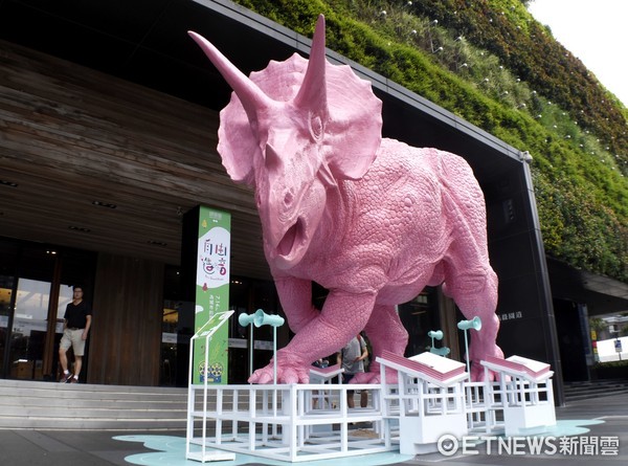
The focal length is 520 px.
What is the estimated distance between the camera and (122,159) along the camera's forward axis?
22.8ft

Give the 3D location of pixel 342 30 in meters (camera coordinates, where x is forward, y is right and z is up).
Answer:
(7.85, 0.43, 3.03)

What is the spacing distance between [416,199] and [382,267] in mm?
697

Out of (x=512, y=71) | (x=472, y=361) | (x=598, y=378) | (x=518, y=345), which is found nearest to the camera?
(x=472, y=361)

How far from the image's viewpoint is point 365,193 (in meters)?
3.84

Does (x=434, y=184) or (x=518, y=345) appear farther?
(x=518, y=345)

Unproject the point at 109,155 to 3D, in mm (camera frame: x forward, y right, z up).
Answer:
(6891, -2699, 1022)

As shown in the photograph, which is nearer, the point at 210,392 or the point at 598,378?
the point at 210,392

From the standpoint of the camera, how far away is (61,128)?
21.4 feet

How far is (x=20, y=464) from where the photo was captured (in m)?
2.84

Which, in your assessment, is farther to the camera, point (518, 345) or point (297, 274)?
point (518, 345)

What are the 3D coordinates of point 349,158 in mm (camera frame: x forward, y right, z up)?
(3443, 231, 490)

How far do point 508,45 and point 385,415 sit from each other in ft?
39.2

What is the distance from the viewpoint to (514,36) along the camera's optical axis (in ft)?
44.1

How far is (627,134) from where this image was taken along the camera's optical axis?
58.7 feet

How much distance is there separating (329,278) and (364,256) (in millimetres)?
297

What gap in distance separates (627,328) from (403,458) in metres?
35.4

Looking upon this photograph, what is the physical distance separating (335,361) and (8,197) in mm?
5773

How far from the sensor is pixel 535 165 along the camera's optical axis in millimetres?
11469

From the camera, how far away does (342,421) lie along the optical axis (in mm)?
3297

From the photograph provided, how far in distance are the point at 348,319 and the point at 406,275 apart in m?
0.85

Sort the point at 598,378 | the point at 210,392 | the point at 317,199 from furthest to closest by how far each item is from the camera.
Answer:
the point at 598,378 > the point at 210,392 > the point at 317,199

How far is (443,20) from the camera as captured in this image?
11172mm
